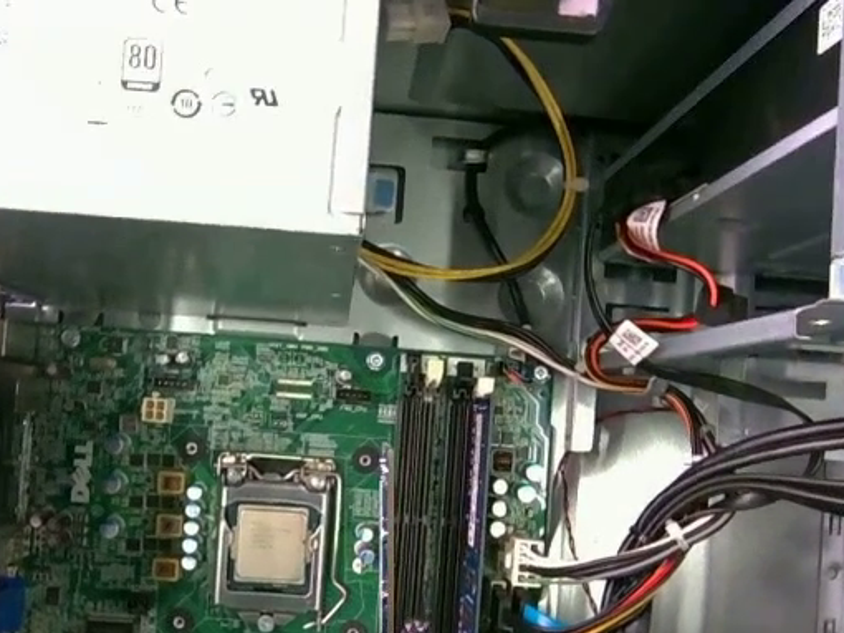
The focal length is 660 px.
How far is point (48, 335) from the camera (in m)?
0.283
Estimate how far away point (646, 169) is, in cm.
25.7
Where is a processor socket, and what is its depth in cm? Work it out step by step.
Pixel: (280, 501)
Endpoints: (273, 615), (279, 456)
Size in the image = √((279 - 273)² + (615 - 456)²) = 159 px
True size ≈ 6.8 cm
Distance from the camera = focal length · true size / size in the image = 660 · 6.8 / 159 = 28.2 cm
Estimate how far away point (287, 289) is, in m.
0.216
